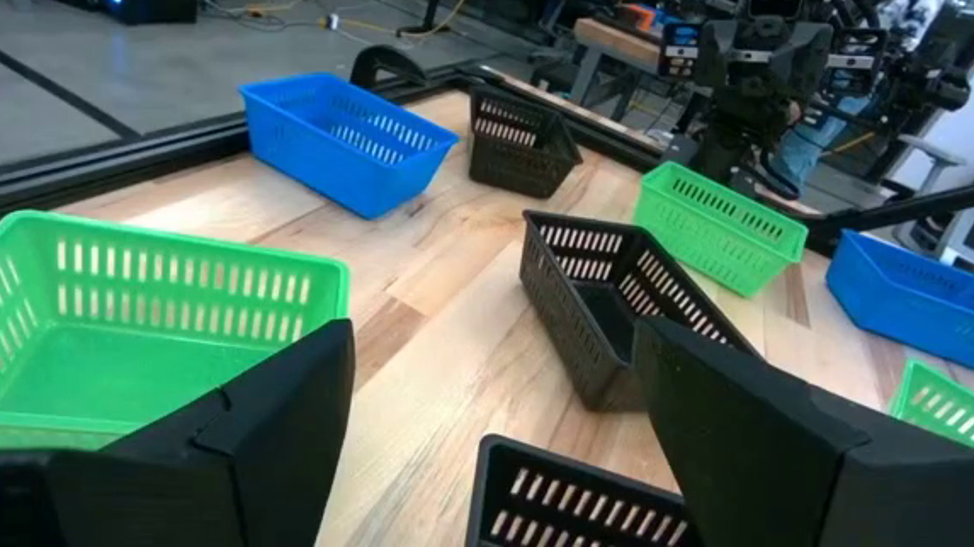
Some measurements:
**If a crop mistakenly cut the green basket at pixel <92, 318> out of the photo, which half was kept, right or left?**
right

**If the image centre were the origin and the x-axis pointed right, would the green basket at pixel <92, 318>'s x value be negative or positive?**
negative

